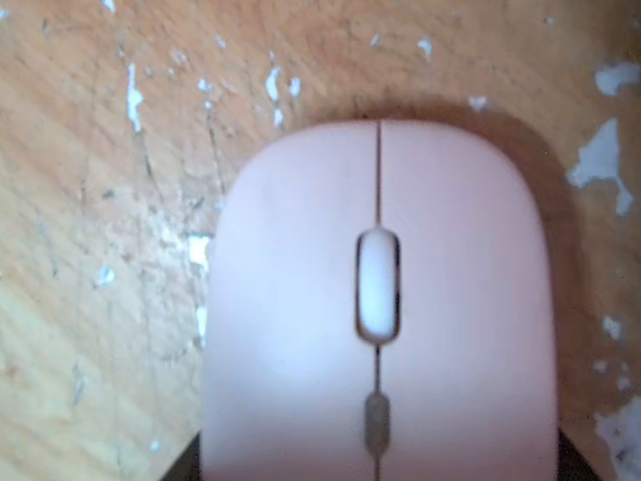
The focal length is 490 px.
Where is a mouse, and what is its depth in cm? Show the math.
Location: (364, 381)
Opposite edges: (203, 367), (555, 367)
Size in the image = 555 - 203 = 352 px
Actual size ~ 5.4 cm
Depth = focal length * actual size / size in the image = 490 * 5.4 / 352 = 7.5 cm
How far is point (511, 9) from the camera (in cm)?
9.5
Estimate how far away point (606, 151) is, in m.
0.096
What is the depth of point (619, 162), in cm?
9.6
